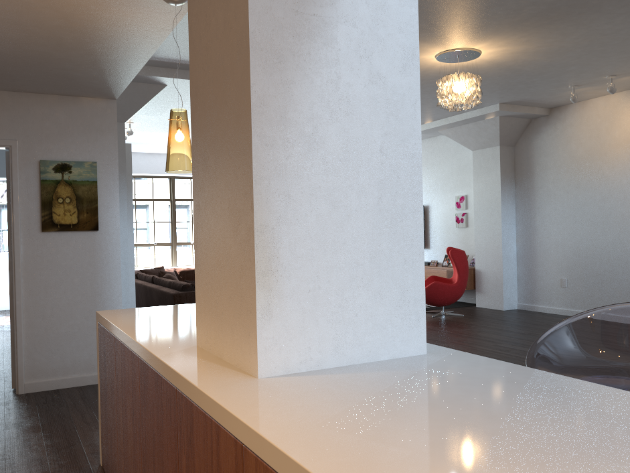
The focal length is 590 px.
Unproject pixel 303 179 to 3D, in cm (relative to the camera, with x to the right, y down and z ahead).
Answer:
(-3, -17, 175)

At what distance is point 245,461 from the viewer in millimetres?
1297

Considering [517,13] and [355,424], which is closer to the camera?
[355,424]

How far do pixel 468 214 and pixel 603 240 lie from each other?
261cm

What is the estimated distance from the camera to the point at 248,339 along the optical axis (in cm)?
174

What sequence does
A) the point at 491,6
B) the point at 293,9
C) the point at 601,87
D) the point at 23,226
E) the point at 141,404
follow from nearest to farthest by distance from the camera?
the point at 293,9 → the point at 141,404 → the point at 491,6 → the point at 23,226 → the point at 601,87

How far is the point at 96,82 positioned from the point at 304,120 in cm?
349

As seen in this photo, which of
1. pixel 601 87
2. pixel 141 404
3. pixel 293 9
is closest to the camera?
pixel 293 9

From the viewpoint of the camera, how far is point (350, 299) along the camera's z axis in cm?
183

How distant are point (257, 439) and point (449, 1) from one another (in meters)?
4.10

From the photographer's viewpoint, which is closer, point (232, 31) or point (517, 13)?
point (232, 31)

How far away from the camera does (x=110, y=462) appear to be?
3.02 metres

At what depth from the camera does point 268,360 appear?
5.57 feet

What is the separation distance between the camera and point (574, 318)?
2.06 metres

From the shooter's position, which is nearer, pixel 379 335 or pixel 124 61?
pixel 379 335

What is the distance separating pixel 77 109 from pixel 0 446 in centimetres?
281

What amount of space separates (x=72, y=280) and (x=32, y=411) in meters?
1.15

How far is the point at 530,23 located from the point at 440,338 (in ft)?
11.8

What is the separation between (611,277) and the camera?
788 cm

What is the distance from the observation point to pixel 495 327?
7.65 metres

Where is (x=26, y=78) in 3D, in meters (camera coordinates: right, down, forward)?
(-2.20, -1.20, 4.51)

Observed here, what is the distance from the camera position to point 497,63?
623 centimetres

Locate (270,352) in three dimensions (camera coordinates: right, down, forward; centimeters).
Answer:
(-13, 33, 170)
